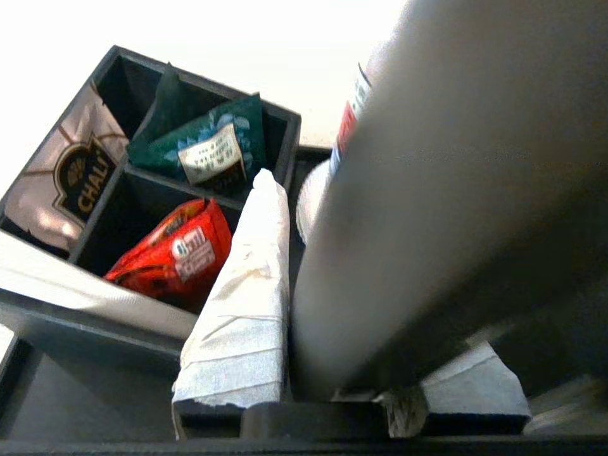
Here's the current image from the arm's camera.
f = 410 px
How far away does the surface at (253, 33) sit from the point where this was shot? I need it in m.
0.361

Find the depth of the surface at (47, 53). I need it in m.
0.317

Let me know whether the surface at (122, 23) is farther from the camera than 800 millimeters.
No

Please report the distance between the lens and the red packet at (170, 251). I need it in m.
0.199

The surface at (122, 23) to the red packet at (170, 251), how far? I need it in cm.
25.9

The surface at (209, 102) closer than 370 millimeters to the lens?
Yes

